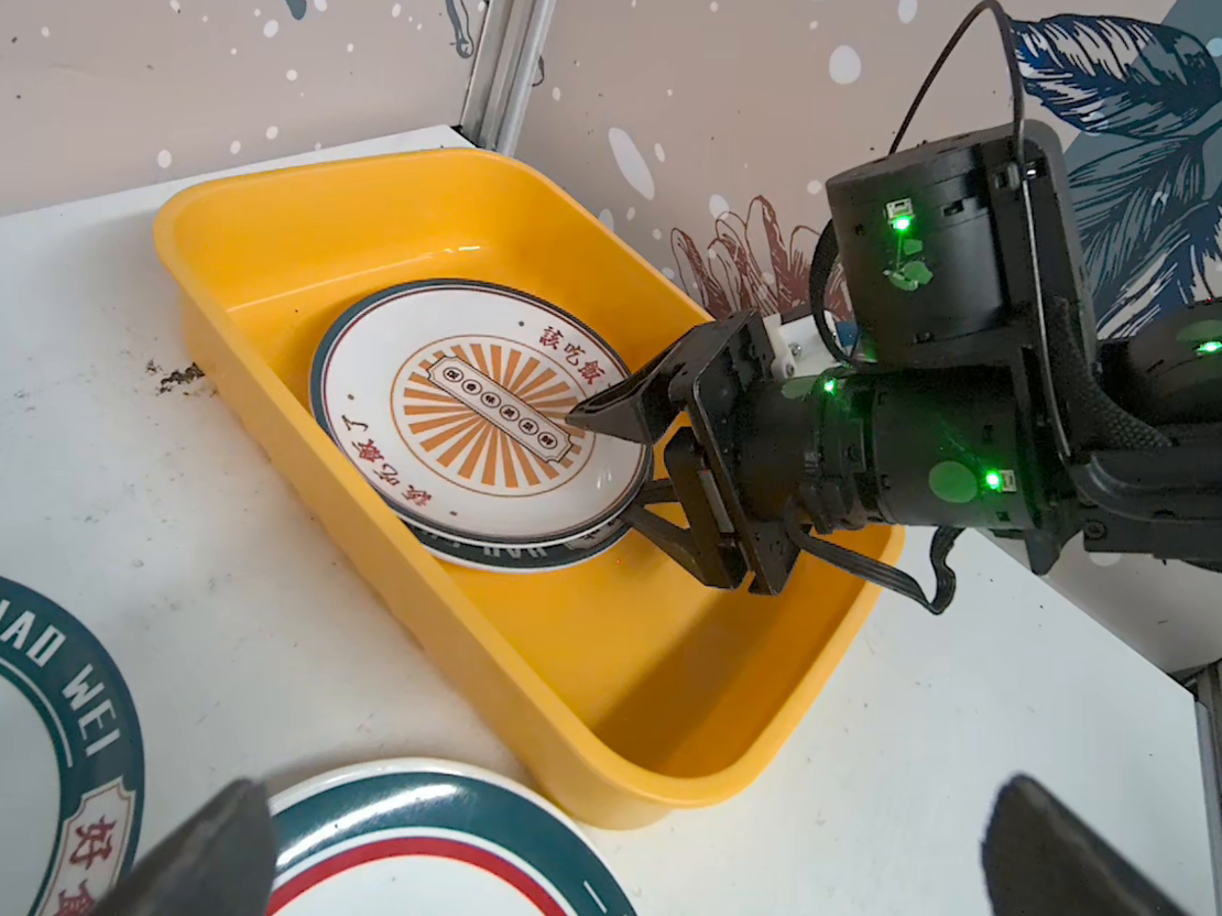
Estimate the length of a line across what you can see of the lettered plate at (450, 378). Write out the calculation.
Actual size ≈ 19.0 cm
Edge pixels: (381, 292), (606, 547)
Apparent size = √((606 − 381)² + (547 − 292)²) = 340 px
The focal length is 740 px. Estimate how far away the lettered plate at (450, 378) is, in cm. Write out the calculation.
Distance from the camera = focal length × actual size / apparent size = 740 × 19.0 / 340 = 41.4 cm
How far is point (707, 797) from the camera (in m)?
0.247
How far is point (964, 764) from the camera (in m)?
0.388
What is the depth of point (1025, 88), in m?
0.471
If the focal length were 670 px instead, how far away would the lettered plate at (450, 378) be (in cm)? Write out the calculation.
Distance from the camera = focal length × actual size / apparent size = 670 × 19.0 / 340 = 37.4 cm
